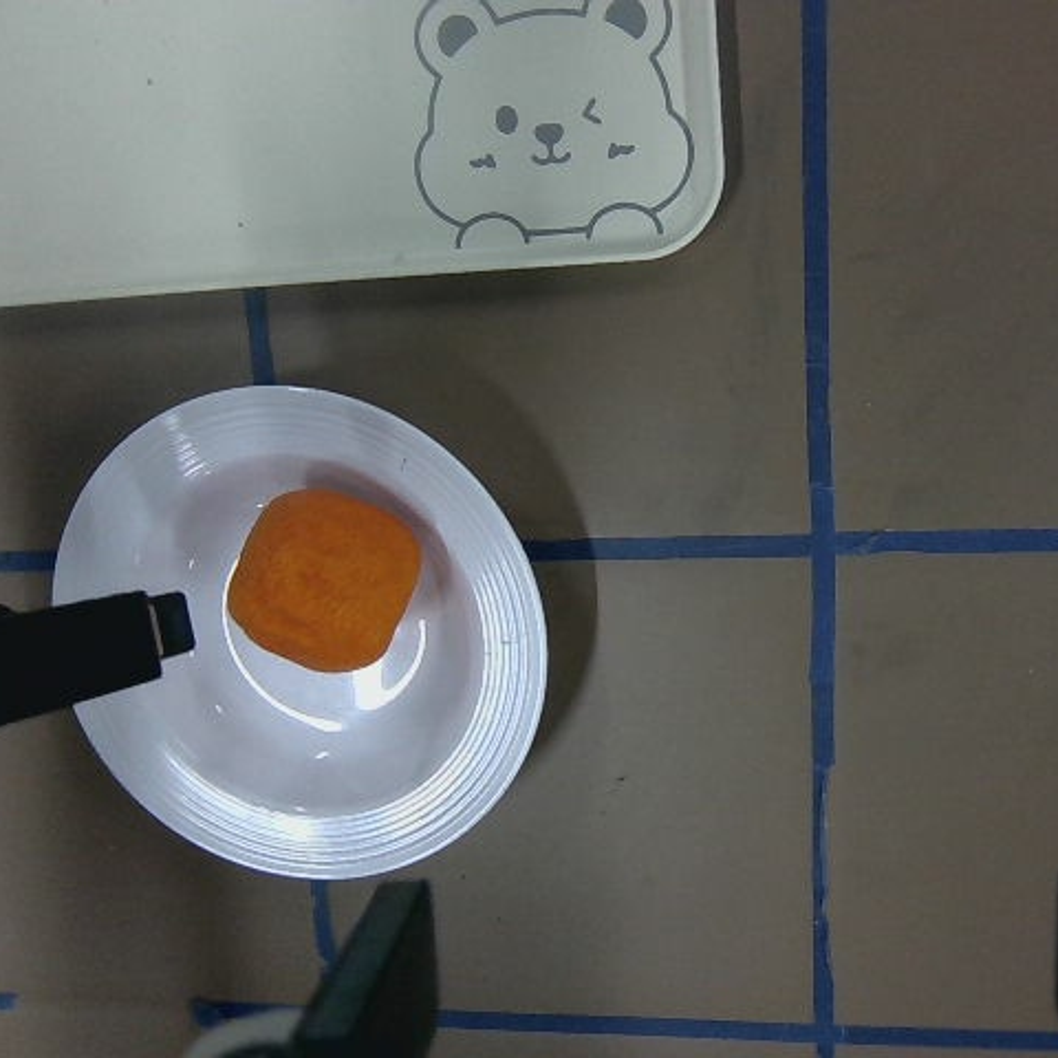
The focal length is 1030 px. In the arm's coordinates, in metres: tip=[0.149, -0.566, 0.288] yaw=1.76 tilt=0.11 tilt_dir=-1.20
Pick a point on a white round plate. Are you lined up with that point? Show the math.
White round plate: at (303, 772)
Going straight down, the gripper lands at: (763, 573)
Error right in the picture ≈ -0.213 m
Error up in the picture ≈ -0.093 m
Picture right, in the arm's axes = (cos(yaw), sin(yaw)) = (cos(1.76), sin(1.76)) = (-0.188, 0.982)
Picture up, in the arm's axes = (-sin(yaw), cos(yaw)) = (-0.982, -0.188)
Move = error right · picture right + error up · picture up = -0.213 · (-0.188, 0.982) + (-0.093) · (-0.982, -0.188) = (0.131, -0.192) m
Goal = tip + move = (0.149, -0.566) + (0.131, -0.192) = (0.280, -0.758) m
Distance to move = √(0.131² + (-0.192)²) = 0.232 m
Lined up (within 0.02 m)? 0.232 ≥ 0.02, so no
